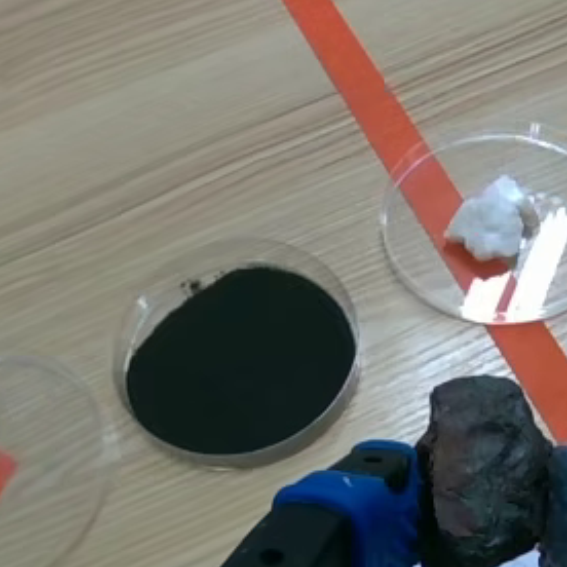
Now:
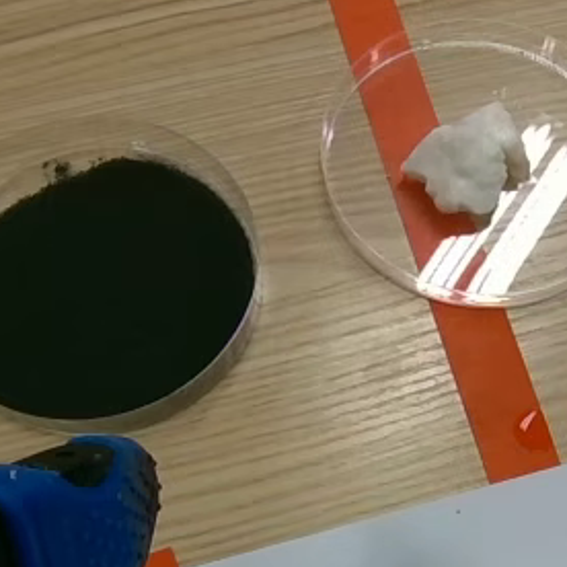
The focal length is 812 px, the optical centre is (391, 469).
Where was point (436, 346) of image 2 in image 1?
[497, 357]
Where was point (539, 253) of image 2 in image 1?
[559, 276]
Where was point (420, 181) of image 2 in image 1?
[459, 242]
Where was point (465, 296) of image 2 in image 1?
[507, 317]
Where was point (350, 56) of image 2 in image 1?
[387, 166]
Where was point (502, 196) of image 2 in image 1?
[522, 240]
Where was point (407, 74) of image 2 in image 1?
[433, 170]
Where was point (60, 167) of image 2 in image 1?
[193, 284]
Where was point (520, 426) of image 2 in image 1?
out of view
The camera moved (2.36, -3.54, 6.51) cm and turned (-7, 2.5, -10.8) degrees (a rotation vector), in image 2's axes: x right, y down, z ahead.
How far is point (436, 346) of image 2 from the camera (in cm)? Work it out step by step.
Same point in image 1: (497, 357)
Lens distortion: small
With the camera's turn undone = (497, 357) rotated by (7, -2.5, 10.8) degrees = (492, 274)
Parallax in y = 274 − 346 = -72 px
Pixels from centre = 274 − 469 = -195 px
Depth = (focal length × move down − pixels from centre × move ahead) ÷ parallax = (812 × (-3.54) − (-195) × 6.51) ÷ (-72) = (-2874.48 − (-1269.45)) ÷ (-72) = -1605.03 ÷ (-72) = 22.3 cm
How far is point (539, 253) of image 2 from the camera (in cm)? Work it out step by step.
Same point in image 1: (559, 276)
Lens distortion: small
With the camera's turn undone = (559, 276) rotated by (7, -2.5, 10.8) degrees = (571, 204)
Parallax in y = 204 − 253 = -49 px
Pixels from centre = 204 − 469 = -265 px
Depth = (focal length × move down − pixels from centre × move ahead) ÷ parallax = (812 × (-3.54) − (-265) × 6.51) ÷ (-49) = (-2874.48 − (-1725.15)) ÷ (-49) = -1149.33 ÷ (-49) = 23.5 cm
